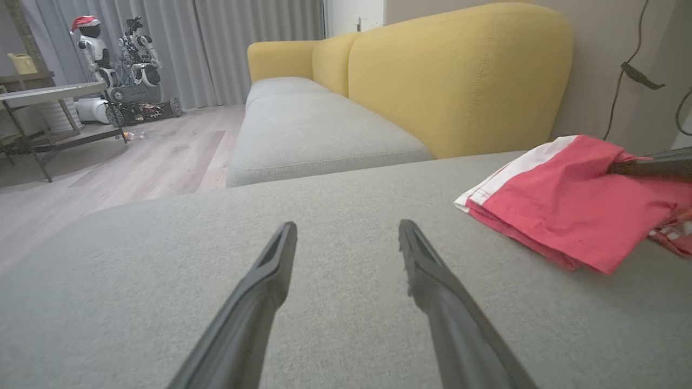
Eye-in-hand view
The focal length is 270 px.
The surface at (x=396, y=89) and the surface at (x=514, y=309) differ in depth, and the closer of them is the surface at (x=514, y=309).
The surface at (x=207, y=160) and the surface at (x=72, y=137) differ in depth, and the closer of them is the surface at (x=207, y=160).
The surface at (x=146, y=320) and the surface at (x=624, y=71) differ in depth, and the closer of them is the surface at (x=146, y=320).
The Euclidean distance from the surface at (x=624, y=71) to the surface at (x=72, y=137) measures 349.2 cm.
The depth of the surface at (x=330, y=133) is 76.2 cm.
